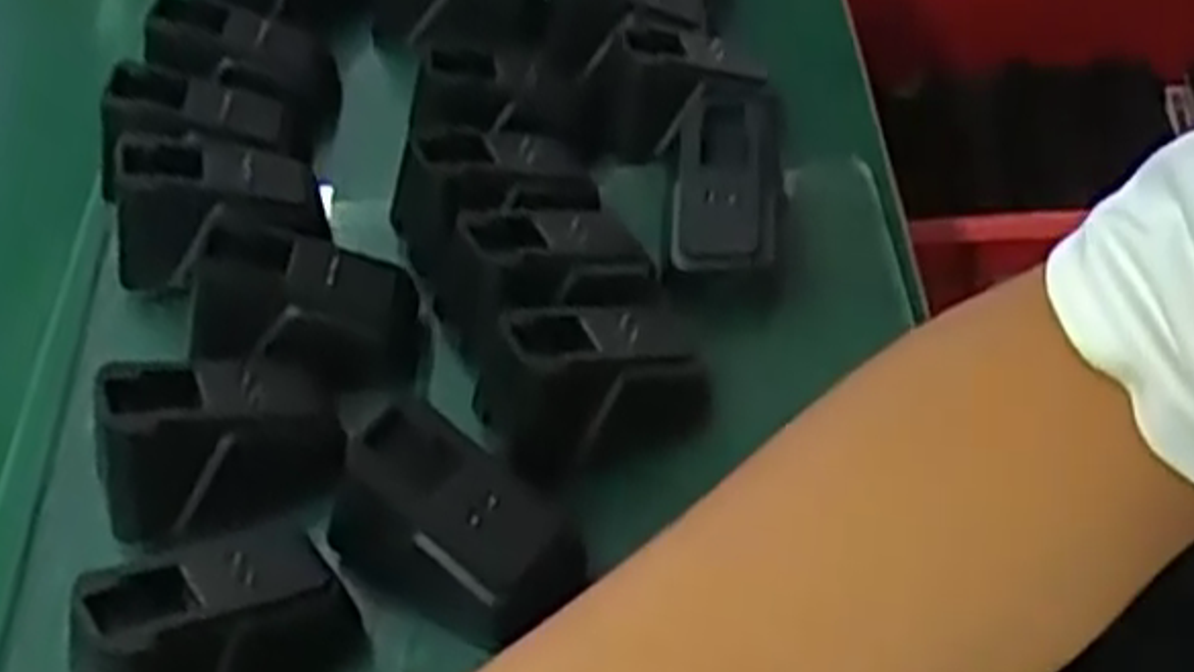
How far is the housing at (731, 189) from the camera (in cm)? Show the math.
Edges: (733, 83), (720, 272)
Physical size ≈ 6.4 cm
Size in the image = √((733 − 720)² + (272 − 83)²) = 189 px
Focal length ≈ 1360 px
Depth = focal length × physical size ÷ size in the image = 1360 × 6.4 ÷ 189 = 46.1 cm
